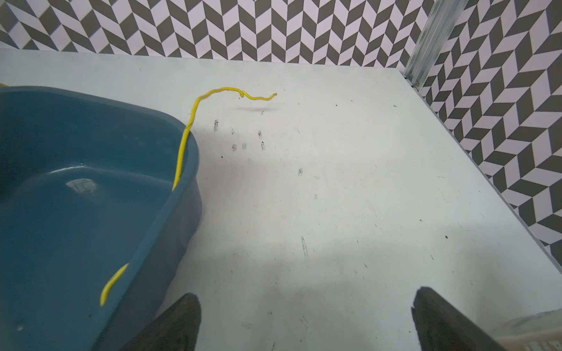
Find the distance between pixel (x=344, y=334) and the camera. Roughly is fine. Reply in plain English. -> Its depth is about 15 centimetres.
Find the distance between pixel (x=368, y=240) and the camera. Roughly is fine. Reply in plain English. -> Its depth is about 20 centimetres.
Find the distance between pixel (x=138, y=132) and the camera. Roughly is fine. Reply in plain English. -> Its depth is about 19 centimetres.
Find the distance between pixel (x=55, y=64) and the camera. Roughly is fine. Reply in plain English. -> Its depth is about 38 centimetres.
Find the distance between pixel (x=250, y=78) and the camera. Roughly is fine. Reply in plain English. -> Its depth is about 40 centimetres.
